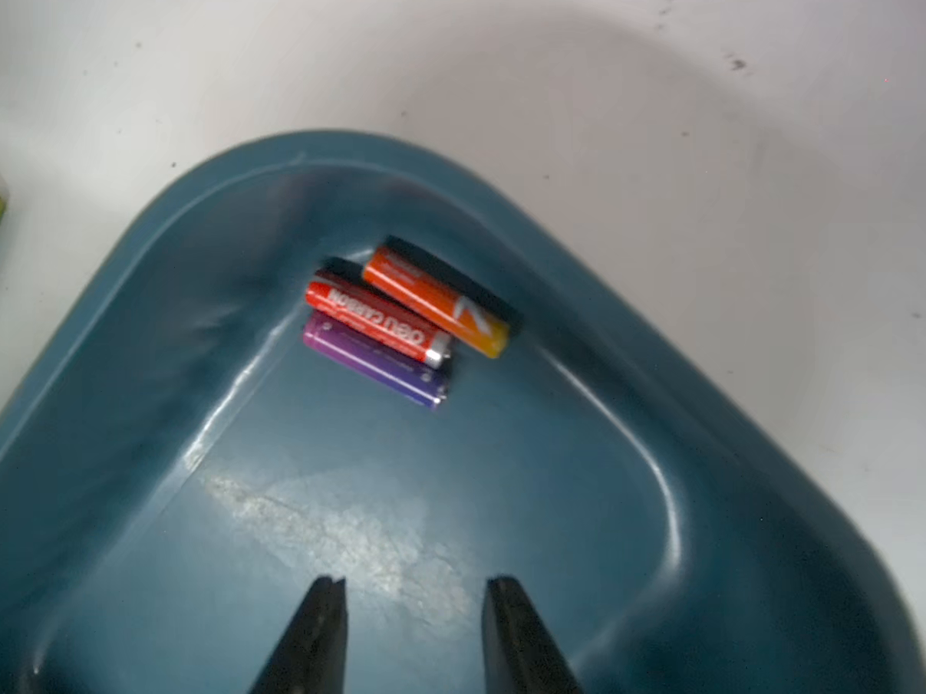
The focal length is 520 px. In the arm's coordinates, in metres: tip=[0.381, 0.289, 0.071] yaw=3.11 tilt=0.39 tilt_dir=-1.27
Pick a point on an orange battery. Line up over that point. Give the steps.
Orange battery: pixel (413, 287)
Where the gripper would land: (431, 474)
Error right in the picture ≈ -0.005 m
Error up in the picture ≈ 0.053 m
Picture right, in the arm's axes = (cos(yaw), sin(yaw)) = (cos(3.11), sin(3.11)) = (-1.000, 0.032)
Picture up, in the arm's axes = (-sin(yaw), cos(yaw)) = (-0.032, -1.000)
Move = error right × picture right + error up × picture up = -0.005 × (-1.000, 0.032) + 0.053 × (-0.032, -1.000) = (0.003, -0.053) m
New position = tip + move = (0.381, 0.289) + (0.003, -0.053) = (0.384, 0.236) m
Distance to move = √(0.003² + (-0.053)²) = 0.053 m
Lined up before moving (within 0.02 m)? 0.053 ≥ 0.02, so no
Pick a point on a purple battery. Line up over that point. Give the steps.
Purple battery: pixel (332, 339)
Where the gripper would land: (431, 474)
Error right in the picture ≈ -0.027 m
Error up in the picture ≈ 0.039 m
Picture right, in the arm's axes = (cos(yaw), sin(yaw)) = (cos(3.11), sin(3.11)) = (-1.000, 0.032)
Picture up, in the arm's axes = (-sin(yaw), cos(yaw)) = (-0.032, -1.000)
Move = error right × picture right + error up × picture up = -0.027 × (-1.000, 0.032) + 0.039 × (-0.032, -1.000) = (0.026, -0.040) m
New position = tip + move = (0.381, 0.289) + (0.026, -0.040) = (0.407, 0.249) m
Distance to move = √(0.026² + (-0.040)²) = 0.048 m
Lined up before moving (within 0.02 m)? 0.048 ≥ 0.02, so no
